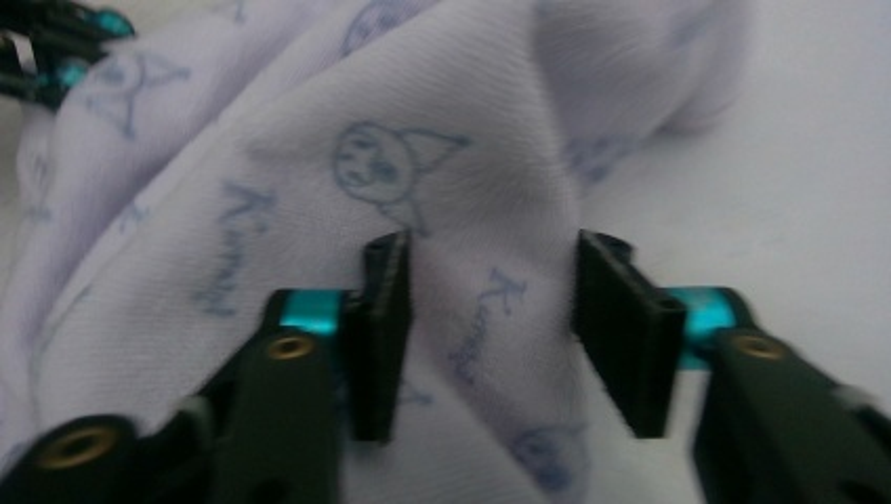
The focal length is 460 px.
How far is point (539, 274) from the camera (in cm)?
9.6
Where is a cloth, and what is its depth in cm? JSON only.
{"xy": [293, 129], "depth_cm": 9.4}
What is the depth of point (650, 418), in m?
0.073
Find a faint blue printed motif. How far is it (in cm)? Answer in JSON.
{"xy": [385, 156], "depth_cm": 9.4}
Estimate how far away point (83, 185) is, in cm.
12.6
